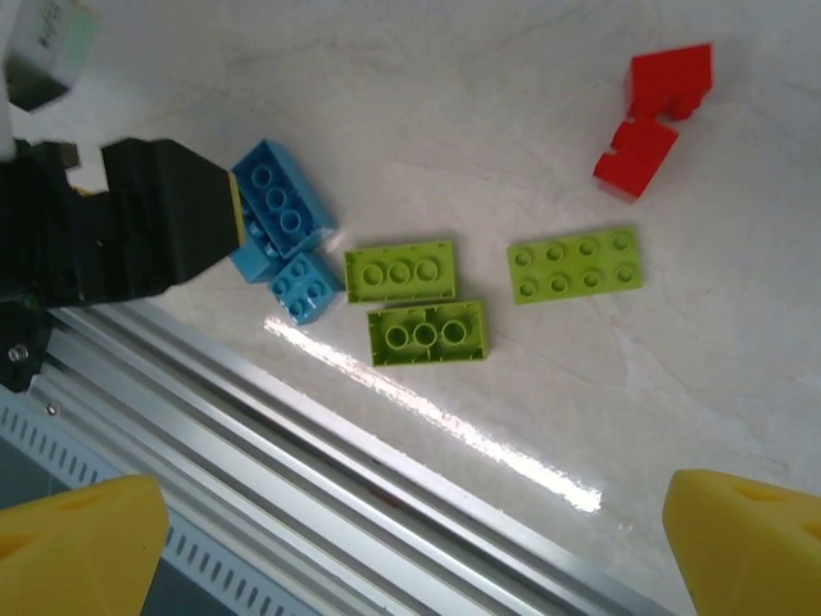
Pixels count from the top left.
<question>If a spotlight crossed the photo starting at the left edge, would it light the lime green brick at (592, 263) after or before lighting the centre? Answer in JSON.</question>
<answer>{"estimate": "after"}</answer>
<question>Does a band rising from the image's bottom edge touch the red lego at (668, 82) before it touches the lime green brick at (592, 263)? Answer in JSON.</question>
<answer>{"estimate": "no"}</answer>
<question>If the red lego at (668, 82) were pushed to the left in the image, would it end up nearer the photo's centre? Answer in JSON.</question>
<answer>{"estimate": "yes"}</answer>
